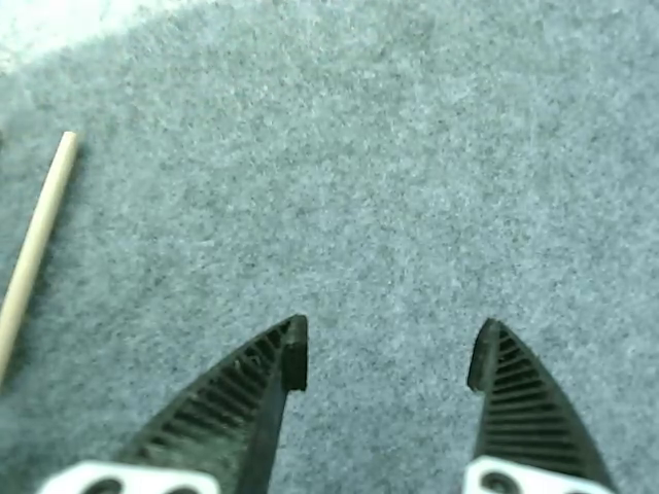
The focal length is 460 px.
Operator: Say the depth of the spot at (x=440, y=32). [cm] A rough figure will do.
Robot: 18 cm
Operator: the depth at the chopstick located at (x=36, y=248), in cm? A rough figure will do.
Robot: 13 cm
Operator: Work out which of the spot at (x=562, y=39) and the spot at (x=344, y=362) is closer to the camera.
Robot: the spot at (x=344, y=362)
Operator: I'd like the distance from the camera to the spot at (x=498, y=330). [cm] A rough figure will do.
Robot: 12 cm
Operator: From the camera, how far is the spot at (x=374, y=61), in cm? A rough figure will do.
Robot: 17 cm
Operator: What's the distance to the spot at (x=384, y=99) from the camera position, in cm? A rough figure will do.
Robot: 17 cm
